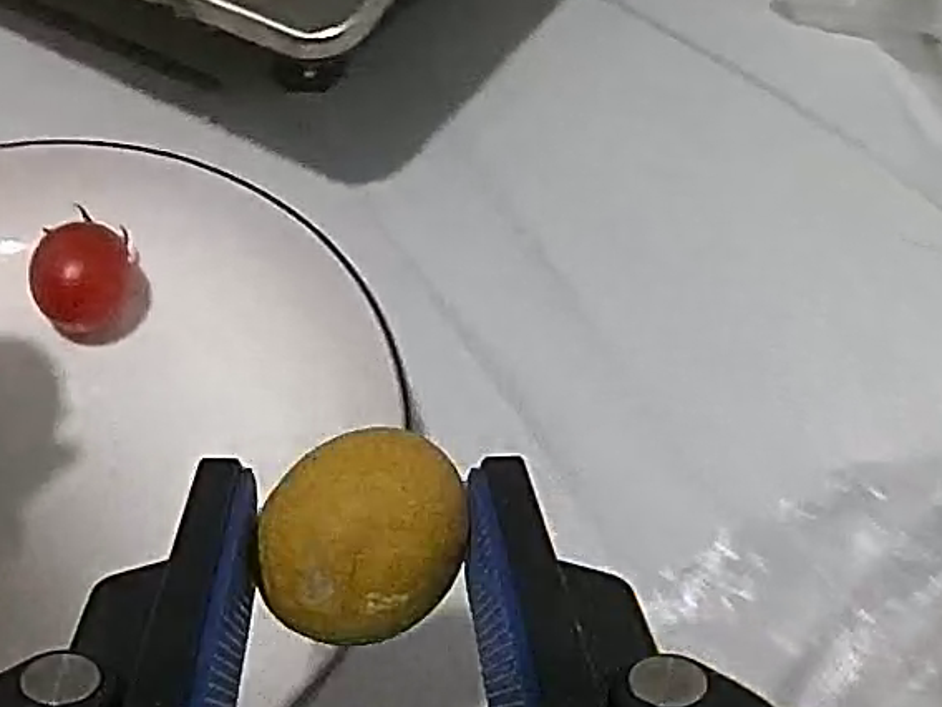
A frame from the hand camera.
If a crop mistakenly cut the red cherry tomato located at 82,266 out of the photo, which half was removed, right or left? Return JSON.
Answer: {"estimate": "left"}
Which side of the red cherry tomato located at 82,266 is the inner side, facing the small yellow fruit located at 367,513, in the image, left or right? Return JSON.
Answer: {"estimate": "right"}
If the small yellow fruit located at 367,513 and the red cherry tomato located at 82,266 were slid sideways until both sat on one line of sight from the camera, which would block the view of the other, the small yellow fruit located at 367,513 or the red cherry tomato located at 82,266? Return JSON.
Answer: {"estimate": "the small yellow fruit"}
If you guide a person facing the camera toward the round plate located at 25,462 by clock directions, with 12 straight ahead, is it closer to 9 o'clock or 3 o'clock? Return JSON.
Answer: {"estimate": "3 o'clock"}
